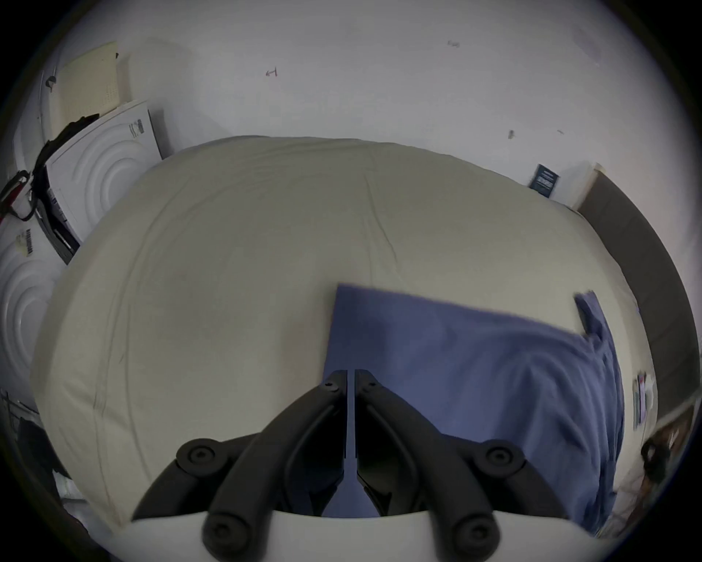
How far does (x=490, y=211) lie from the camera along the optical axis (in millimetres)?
413

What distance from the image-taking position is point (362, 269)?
0.245 meters

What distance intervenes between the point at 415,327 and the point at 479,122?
83.7 centimetres

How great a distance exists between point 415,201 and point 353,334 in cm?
30.1

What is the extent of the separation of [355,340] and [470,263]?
21.0 centimetres

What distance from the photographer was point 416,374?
0.174 metres

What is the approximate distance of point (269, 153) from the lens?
48.1 centimetres

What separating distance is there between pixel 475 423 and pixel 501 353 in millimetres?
88

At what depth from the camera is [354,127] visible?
63.0cm

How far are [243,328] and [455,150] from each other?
2.899 feet

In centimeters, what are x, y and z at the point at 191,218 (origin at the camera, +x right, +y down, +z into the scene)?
(-27.7, -11.0, 28.0)

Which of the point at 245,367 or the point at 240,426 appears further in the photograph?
the point at 245,367

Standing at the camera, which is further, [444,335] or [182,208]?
[182,208]

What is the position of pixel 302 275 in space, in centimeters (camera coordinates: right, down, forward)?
(-5.5, -0.7, 23.1)

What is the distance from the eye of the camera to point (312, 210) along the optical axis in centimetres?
31.3

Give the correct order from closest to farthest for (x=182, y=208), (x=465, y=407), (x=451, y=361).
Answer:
(x=465, y=407)
(x=451, y=361)
(x=182, y=208)

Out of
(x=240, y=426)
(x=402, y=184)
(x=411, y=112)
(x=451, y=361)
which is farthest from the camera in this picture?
(x=411, y=112)

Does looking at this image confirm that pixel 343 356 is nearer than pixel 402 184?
Yes

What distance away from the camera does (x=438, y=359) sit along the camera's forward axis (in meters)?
0.186

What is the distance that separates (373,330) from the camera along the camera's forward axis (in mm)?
197

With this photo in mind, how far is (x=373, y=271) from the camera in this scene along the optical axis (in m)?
0.245

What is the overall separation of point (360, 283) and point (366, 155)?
0.462 meters

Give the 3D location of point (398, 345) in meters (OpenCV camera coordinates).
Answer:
(0.046, 0.061, 0.191)
